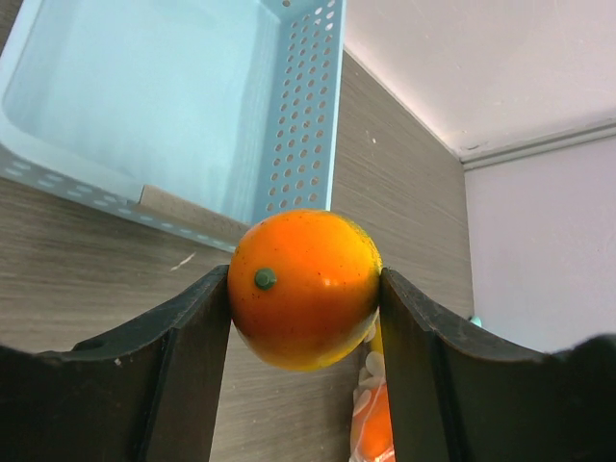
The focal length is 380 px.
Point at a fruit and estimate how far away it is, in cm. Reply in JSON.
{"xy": [303, 287], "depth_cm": 11.5}
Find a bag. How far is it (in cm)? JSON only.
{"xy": [370, 420], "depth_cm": 35.5}
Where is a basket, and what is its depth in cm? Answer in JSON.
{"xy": [153, 106], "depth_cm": 28.3}
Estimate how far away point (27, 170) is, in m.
0.187
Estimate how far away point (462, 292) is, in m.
0.734
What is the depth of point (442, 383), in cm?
7.4
